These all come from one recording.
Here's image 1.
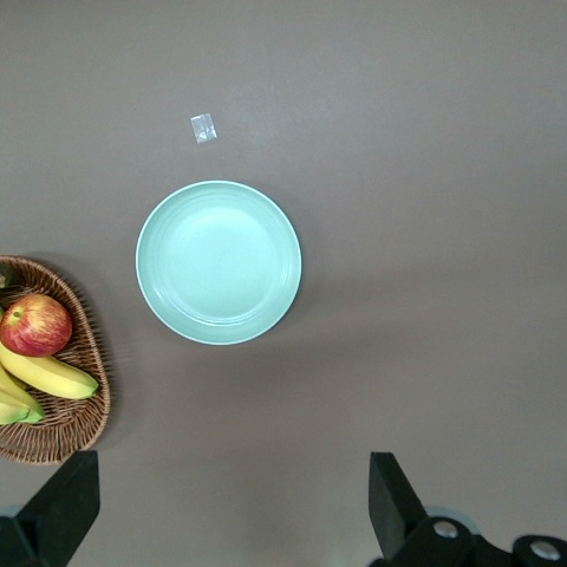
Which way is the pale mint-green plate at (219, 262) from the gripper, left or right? Left
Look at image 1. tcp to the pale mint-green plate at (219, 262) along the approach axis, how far Roughly 40.7 cm
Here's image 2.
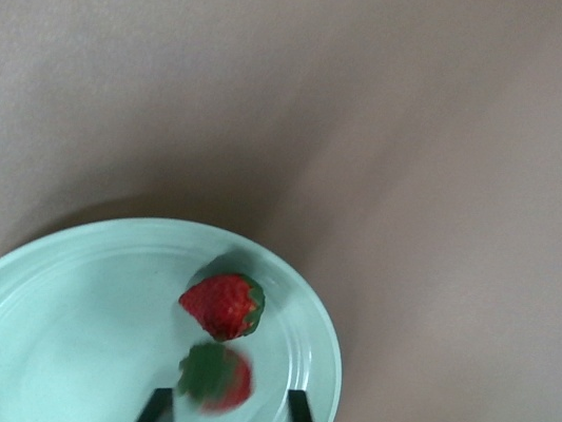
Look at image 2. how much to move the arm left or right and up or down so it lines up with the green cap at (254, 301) Right by 1.0 cm and up by 4.1 cm
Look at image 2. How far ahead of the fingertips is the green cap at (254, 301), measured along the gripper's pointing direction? Roughly 2.2 cm
